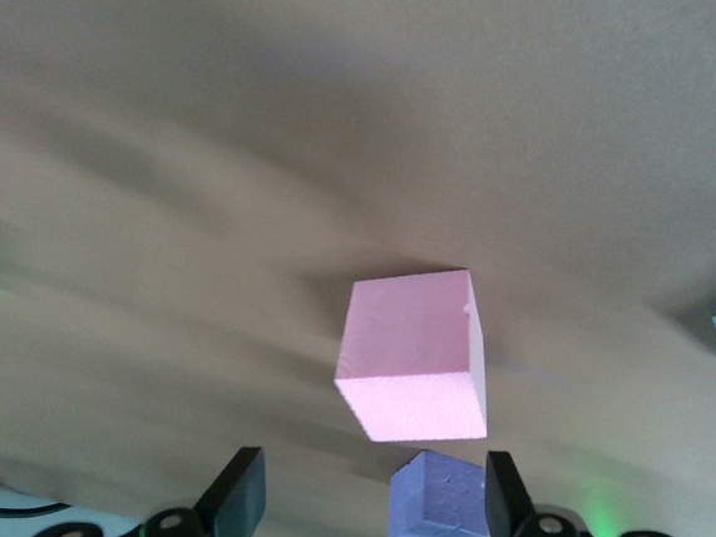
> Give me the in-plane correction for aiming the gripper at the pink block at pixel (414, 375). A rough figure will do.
Right 1 centimeter and up 3 centimeters.
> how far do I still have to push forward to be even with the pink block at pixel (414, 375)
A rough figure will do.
4 centimeters.
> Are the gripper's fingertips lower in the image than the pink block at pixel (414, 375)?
Yes.
